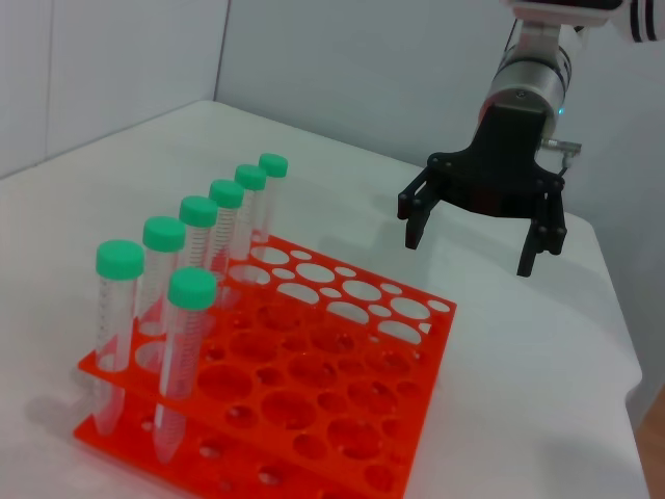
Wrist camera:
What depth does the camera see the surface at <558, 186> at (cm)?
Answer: 48.6 centimeters
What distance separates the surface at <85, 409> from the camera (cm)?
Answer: 36.1 centimeters
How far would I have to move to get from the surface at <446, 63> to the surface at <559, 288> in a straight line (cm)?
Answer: 36.9 centimeters
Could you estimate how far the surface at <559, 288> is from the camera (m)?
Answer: 0.668 meters
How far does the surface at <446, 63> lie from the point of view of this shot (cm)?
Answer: 87.2 centimeters
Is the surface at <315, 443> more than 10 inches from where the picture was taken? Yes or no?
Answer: yes
